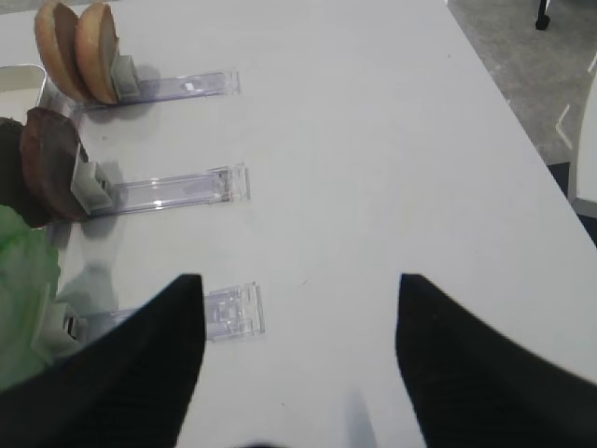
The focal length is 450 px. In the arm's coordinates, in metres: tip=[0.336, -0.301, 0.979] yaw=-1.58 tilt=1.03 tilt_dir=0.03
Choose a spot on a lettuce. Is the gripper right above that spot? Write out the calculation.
Lettuce: pixel (23, 289)
Going straight down, the gripper lands: below the image
Gap right in the image ≈ -0.162 m
Gap up in the image ≈ 0.074 m
Image right, in the arm's axes = (cos(yaw), sin(yaw)) = (cos(-1.58), sin(-1.58)) = (-0.009, -1.000)
Image up, in the arm's axes = (-sin(yaw), cos(yaw)) = (1.000, -0.009)
Move = gap right × image right + gap up × image up = -0.162 × (-0.009, -1.000) + 0.074 × (1.000, -0.009) = (0.075, 0.161) m
Target = tip + move = (0.336, -0.301) + (0.075, 0.161) = (0.411, -0.140) m
Length of the move = √(0.075² + 0.161²) = 0.178 m
Lined up (within 0.02 m)? 0.178 ≥ 0.02, so no
